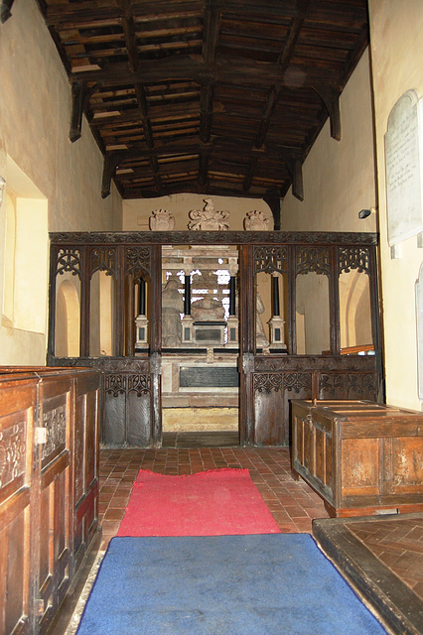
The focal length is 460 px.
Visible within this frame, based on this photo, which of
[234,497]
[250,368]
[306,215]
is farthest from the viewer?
[306,215]

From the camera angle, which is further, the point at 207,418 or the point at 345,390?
the point at 207,418

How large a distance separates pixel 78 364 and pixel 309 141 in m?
6.86

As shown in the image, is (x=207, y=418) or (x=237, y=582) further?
(x=207, y=418)

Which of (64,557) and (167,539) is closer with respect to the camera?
(64,557)

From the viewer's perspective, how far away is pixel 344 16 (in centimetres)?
623

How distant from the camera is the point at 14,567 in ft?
5.11

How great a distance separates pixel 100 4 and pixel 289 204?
23.4ft

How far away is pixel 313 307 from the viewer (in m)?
9.84

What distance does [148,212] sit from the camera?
13.6 metres

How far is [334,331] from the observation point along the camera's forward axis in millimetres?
6242

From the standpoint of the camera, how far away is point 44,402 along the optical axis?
1.90 m

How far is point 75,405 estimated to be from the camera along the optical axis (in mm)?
2445

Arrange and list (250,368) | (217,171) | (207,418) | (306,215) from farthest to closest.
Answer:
(217,171)
(306,215)
(207,418)
(250,368)

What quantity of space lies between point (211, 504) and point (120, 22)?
6.50 meters

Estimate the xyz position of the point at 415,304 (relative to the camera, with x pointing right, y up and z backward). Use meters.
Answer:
(1.95, 0.13, -4.36)

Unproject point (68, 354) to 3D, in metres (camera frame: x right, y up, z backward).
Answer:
(-2.58, -0.67, -8.20)

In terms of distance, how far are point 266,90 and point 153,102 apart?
2.23 meters

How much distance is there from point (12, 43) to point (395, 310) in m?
5.14

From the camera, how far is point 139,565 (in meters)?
2.69

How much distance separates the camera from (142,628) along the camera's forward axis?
2062 millimetres

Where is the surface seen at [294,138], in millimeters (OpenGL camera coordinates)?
(1781, 3849, -9805)

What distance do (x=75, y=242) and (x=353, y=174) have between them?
14.8 feet
